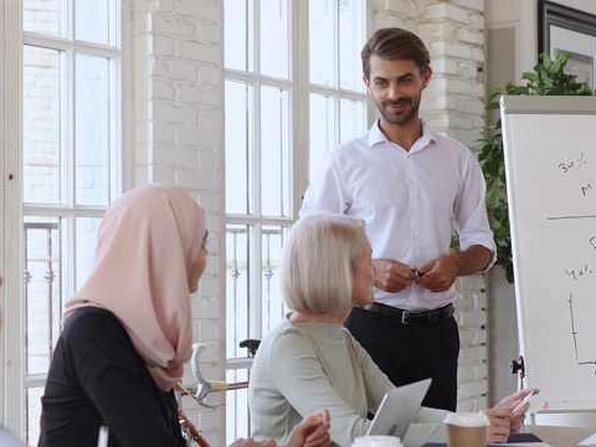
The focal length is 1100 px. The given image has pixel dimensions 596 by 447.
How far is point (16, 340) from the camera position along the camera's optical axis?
356 centimetres

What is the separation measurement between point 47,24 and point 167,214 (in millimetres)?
1757

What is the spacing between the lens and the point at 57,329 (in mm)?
3702

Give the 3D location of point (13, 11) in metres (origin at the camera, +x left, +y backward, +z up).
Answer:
(0.91, -3.55, 0.68)

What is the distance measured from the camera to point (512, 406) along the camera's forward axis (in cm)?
246

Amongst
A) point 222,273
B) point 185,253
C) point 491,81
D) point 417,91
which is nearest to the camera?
point 185,253

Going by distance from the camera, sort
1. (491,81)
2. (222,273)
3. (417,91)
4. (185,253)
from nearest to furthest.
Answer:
(185,253)
(417,91)
(222,273)
(491,81)

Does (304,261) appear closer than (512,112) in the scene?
Yes

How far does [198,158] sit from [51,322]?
2.60ft

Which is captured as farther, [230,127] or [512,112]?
[230,127]

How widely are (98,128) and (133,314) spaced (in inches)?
72.7

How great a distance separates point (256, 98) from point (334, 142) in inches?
20.4

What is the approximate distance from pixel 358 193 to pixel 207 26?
96cm

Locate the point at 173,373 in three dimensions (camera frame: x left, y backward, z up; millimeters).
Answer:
(251, -2222, -301)

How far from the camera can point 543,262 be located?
3539 mm

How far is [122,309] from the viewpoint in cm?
209

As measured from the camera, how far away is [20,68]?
3560 mm

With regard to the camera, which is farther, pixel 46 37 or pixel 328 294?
pixel 46 37

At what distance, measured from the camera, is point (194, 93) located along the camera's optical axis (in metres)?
3.99

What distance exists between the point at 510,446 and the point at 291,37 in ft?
8.82

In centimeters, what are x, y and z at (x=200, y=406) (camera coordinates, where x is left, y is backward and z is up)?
(35, -402, -67)

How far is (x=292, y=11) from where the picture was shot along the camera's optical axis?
4.63 metres

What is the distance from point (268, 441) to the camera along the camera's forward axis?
87.6 inches
